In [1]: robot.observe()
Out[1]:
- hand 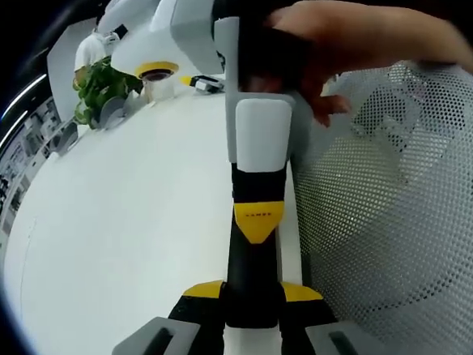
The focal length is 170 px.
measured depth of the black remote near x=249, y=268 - 10 cm
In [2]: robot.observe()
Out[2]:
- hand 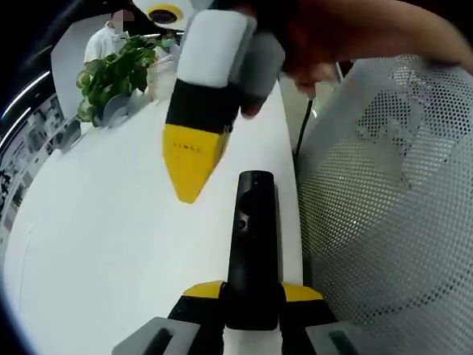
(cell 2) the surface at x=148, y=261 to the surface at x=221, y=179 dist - 12 cm
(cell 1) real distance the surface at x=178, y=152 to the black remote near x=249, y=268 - 20 cm
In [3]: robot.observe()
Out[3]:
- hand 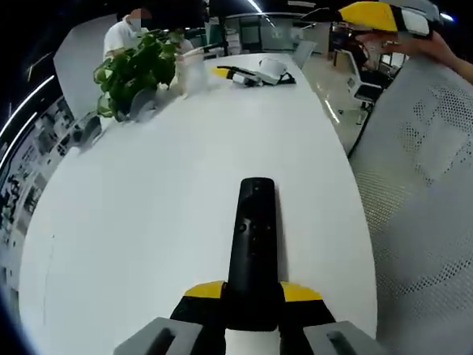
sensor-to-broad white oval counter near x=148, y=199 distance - 21 cm
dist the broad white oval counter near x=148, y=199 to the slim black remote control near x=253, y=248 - 17 cm
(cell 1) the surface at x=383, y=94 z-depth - 9 cm
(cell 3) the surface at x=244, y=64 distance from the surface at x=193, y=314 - 95 cm
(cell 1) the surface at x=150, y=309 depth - 10 cm
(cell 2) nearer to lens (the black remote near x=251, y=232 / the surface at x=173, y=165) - the surface at x=173, y=165
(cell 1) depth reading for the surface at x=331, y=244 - 13 cm
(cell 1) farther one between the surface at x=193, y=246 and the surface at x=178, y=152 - the surface at x=178, y=152
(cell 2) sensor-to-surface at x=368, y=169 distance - 11 cm
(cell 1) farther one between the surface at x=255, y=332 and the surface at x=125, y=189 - the surface at x=125, y=189
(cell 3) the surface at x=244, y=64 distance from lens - 75 cm
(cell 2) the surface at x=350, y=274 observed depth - 10 cm
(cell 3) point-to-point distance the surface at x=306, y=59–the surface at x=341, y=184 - 88 cm
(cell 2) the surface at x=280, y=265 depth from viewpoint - 12 cm
